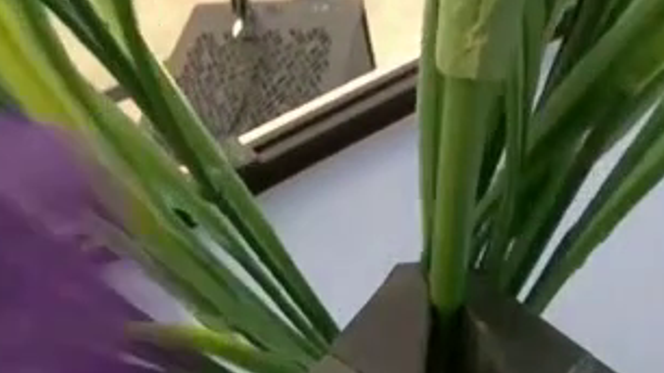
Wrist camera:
Q1. Find out if point (445,135) is farther than 2 inches from the camera
A1. Yes

Q2. How much further away from here is point (181,7) than point (628,293) (inches)? Answer in a sentence.
A2. Along the optical axis, point (181,7) lies beyond point (628,293) by 67 inches.

Q3. If I'm looking through this camera, how far away is point (296,228) (inches)? Answer in a sentence.
A3. The z-distance from the camera to point (296,228) is 13 inches.

Q4. I'm trying to tell which is farther from the camera, point (254,168) or point (298,5). Answer in a sentence.
A4. Looking at point (254,168) and point (298,5), the one further back is point (298,5).

Q5. how far away is point (354,207) from the camera in this shot
(in inches) Answer in a sentence.
A5. The depth of point (354,207) is 14 inches.

